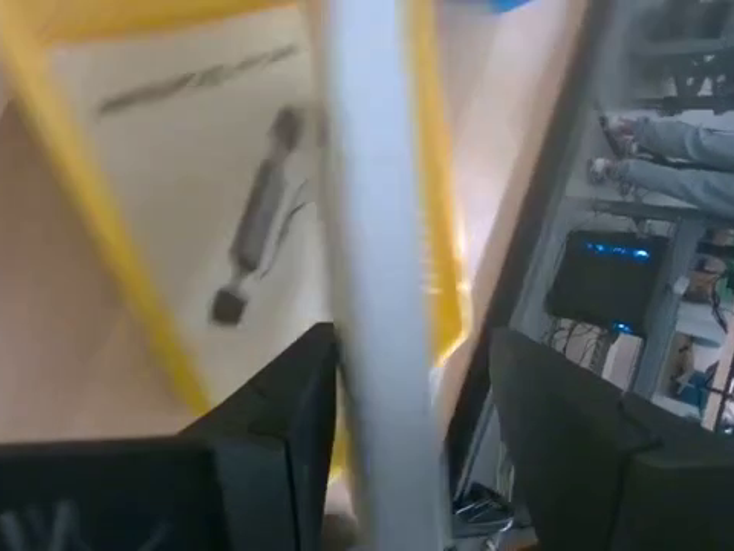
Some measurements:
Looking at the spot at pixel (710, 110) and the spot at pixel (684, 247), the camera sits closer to the spot at pixel (684, 247).
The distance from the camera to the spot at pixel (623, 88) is 9.0 feet.
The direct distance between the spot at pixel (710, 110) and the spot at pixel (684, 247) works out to 3.6 feet.
